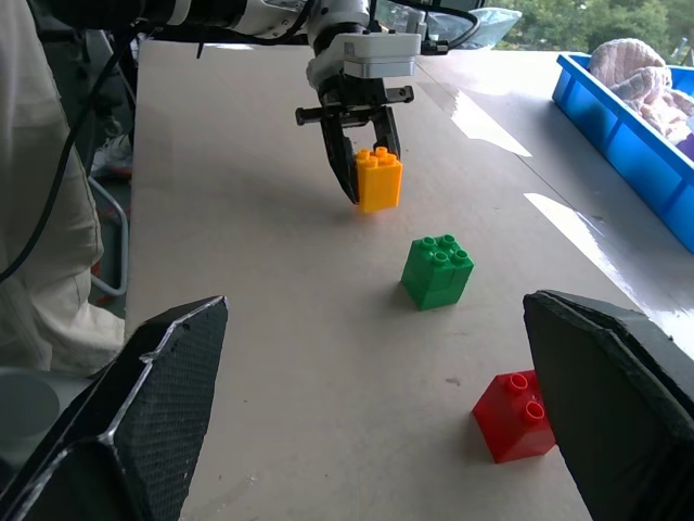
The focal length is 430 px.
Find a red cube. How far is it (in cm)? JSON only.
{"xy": [515, 415], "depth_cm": 19.8}
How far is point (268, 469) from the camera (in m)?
0.201
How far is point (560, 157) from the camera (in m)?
0.460
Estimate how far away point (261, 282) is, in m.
0.285
